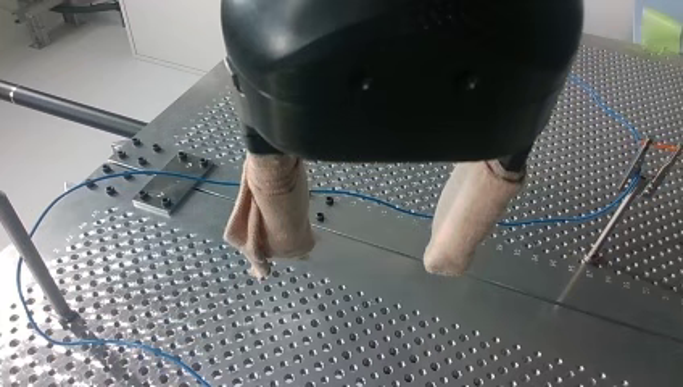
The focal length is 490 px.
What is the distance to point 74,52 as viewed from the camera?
2102mm

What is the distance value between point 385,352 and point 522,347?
0.440ft

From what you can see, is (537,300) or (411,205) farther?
(411,205)

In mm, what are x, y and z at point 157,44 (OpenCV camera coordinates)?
(-786, -680, 2032)

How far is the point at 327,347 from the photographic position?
0.464 metres

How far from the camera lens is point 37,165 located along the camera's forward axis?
5.438ft

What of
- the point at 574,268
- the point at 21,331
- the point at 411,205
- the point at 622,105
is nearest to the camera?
the point at 21,331

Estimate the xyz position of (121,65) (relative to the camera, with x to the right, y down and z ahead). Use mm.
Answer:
(-943, -600, 2055)

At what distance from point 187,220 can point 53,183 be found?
4.270 feet

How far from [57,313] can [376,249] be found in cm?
31.9

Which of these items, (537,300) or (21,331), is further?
(537,300)

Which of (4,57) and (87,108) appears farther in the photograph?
(4,57)

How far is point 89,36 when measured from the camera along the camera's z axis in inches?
87.06

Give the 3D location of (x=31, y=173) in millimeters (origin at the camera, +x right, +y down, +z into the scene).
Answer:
(-1046, -117, 1626)

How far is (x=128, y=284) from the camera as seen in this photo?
0.495 metres

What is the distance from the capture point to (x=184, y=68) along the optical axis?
6.793ft

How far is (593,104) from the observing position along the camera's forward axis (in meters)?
0.814

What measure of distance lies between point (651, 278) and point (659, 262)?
32 millimetres

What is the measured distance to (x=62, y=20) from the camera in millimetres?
2258

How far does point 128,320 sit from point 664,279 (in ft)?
1.864

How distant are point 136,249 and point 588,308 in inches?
18.96

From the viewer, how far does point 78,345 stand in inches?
17.39

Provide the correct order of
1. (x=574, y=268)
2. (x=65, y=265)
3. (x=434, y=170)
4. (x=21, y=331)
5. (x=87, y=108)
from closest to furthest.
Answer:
(x=21, y=331) < (x=65, y=265) < (x=574, y=268) < (x=434, y=170) < (x=87, y=108)
